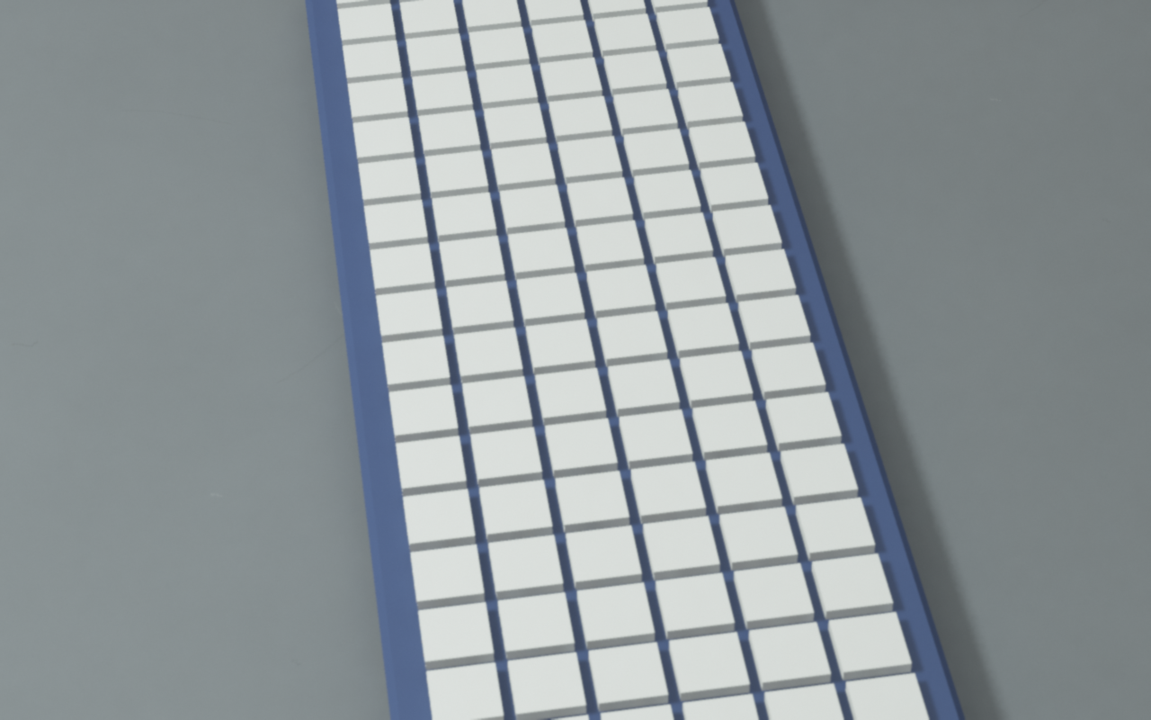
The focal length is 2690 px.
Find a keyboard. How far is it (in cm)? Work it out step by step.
Location: (602, 377)
Edges: (351, 393), (841, 335)
Apparent size = √((841 − 351)² + (393 − 335)²) = 493 px
Actual size ≈ 12.9 cm
Distance = focal length × actual size ÷ apparent size = 2690 × 12.9 ÷ 493 = 70.4 cm
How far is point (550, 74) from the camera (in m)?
0.79
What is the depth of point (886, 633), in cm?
62.8
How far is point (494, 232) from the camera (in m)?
0.74
